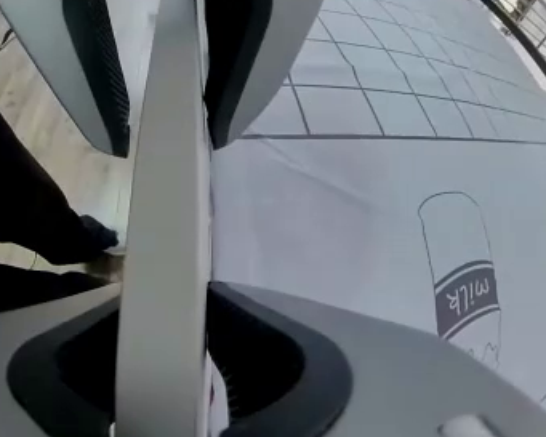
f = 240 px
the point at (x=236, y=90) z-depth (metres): 0.089
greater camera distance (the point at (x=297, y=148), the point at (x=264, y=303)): point at (x=297, y=148)
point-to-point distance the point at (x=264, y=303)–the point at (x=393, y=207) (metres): 0.133
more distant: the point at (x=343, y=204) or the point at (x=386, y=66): point at (x=386, y=66)
